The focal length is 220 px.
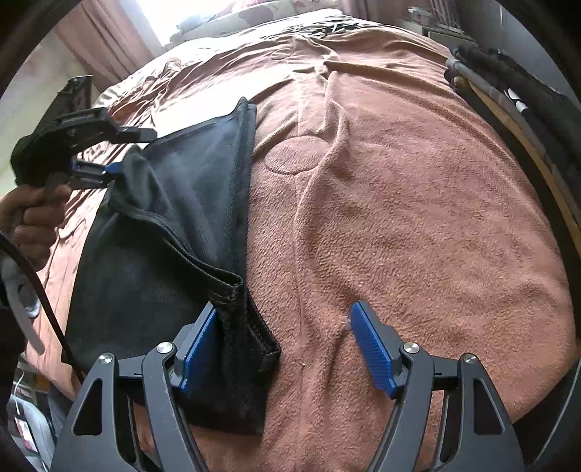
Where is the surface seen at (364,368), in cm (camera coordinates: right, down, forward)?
(4.1, 6.5, 10.8)

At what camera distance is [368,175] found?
161mm

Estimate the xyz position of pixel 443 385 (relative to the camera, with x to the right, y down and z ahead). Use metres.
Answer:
(0.057, 0.051, 0.059)

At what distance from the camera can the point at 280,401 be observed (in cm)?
11.0

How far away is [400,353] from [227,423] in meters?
0.11

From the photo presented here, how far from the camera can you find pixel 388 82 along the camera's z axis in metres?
0.23

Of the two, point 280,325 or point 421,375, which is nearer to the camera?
point 421,375

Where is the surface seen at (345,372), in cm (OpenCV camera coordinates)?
(3.0, 6.7, 11.0)

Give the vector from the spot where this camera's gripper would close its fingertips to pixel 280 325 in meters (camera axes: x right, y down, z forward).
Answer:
(-0.006, 0.009, 0.002)

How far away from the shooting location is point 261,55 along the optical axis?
379 millimetres

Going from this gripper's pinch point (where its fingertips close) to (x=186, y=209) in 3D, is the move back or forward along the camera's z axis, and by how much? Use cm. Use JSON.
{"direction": "forward", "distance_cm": 4.7}

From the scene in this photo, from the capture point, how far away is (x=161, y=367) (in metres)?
0.06

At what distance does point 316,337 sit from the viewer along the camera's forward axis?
0.403 feet

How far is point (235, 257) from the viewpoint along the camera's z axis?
151 millimetres

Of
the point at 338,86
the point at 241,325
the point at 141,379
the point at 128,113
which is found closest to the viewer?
the point at 141,379

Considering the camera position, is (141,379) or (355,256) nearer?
(141,379)

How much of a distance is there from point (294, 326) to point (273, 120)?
21.7 cm

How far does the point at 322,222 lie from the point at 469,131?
19.1cm

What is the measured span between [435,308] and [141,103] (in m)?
0.81

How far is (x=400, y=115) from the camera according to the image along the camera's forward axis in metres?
0.18

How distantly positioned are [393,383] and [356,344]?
0.05 m

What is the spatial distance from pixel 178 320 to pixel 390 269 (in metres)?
0.14

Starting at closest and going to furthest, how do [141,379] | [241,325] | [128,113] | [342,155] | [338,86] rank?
[141,379]
[241,325]
[342,155]
[338,86]
[128,113]

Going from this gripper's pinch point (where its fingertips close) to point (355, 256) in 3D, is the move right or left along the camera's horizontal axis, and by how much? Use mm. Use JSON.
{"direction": "right", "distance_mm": 40}

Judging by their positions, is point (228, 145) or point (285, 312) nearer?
point (285, 312)

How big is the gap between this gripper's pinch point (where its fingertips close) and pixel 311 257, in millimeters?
37

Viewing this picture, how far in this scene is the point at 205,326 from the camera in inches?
3.56
